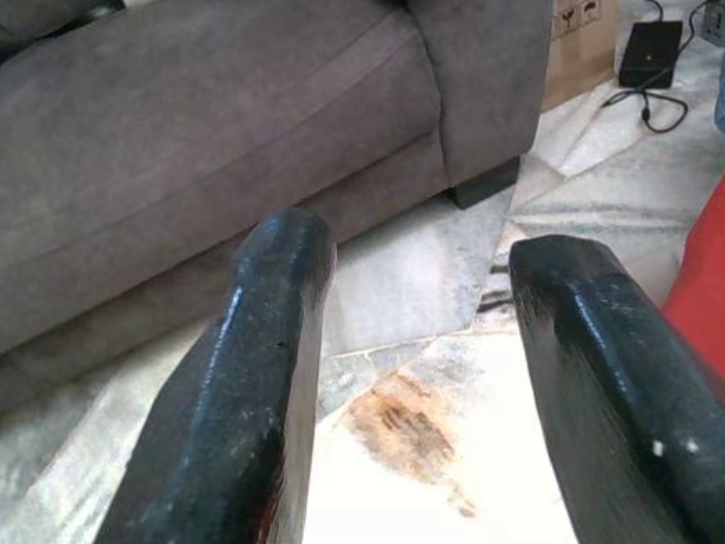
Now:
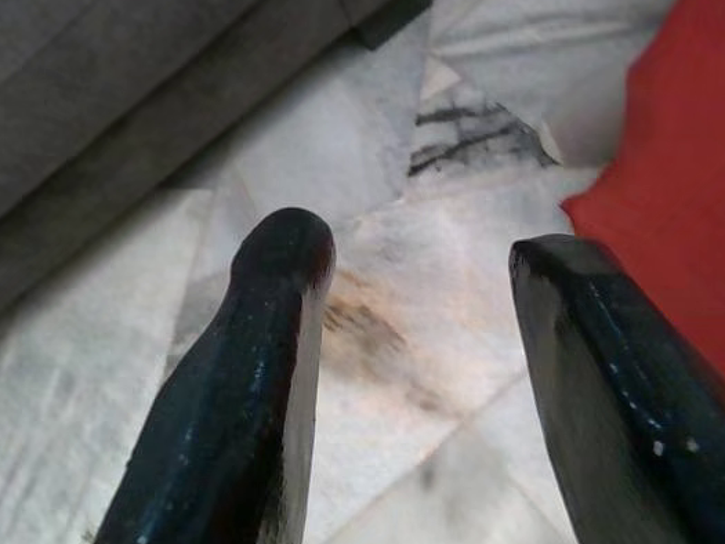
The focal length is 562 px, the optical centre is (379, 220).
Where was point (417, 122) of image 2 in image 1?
[491, 270]
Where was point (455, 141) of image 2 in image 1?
hidden
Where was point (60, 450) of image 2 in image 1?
hidden
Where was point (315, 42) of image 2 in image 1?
[421, 193]
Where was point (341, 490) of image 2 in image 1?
out of view
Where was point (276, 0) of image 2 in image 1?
[401, 157]
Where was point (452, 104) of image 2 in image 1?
hidden
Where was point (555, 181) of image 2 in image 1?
hidden
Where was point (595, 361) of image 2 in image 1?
on the gripper
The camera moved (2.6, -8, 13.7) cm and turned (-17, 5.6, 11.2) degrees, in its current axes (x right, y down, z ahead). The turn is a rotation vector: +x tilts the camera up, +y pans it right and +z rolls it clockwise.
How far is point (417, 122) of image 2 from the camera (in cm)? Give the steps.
In image 1: (491, 270)
Lens distortion: small
Corrected for the turn = (491, 270) rotated by (17, -5.6, -11.2) degrees = (428, 85)
Parallax in y = 85 − 122 = -37 px
Pixels from centre = 85 − 220 = -135 px
Depth = (focal length × move down − pixels from centre × move ahead) ÷ parallax = (562 × (-8) − (-135) × 13.7) ÷ (-37) = (-4496 − (-1849.5)) ÷ (-37) = -2646.5 ÷ (-37) = 71.5 cm
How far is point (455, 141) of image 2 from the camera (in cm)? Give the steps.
In image 1: hidden, so can't triangulate
Depth ≈ 70.3 cm
